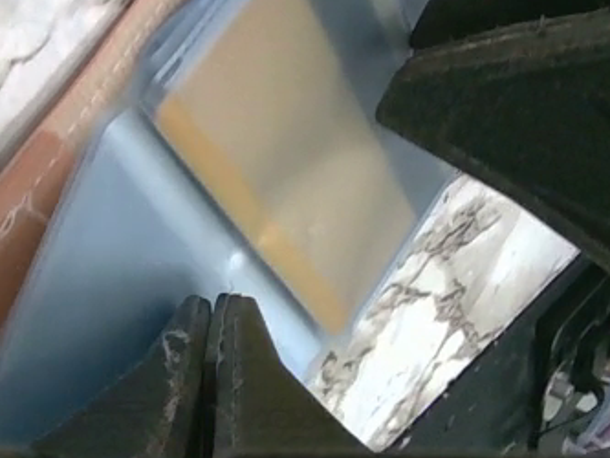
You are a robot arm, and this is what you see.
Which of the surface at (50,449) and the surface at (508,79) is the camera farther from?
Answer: surface at (508,79)
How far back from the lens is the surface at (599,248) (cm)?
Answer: 13.7
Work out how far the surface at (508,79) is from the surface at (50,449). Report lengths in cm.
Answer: 8.9
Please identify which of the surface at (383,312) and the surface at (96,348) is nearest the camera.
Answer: surface at (96,348)
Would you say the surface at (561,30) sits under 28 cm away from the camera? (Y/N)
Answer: Y
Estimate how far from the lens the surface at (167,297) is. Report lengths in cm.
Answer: 14.4
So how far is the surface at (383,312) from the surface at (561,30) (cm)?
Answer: 11.1
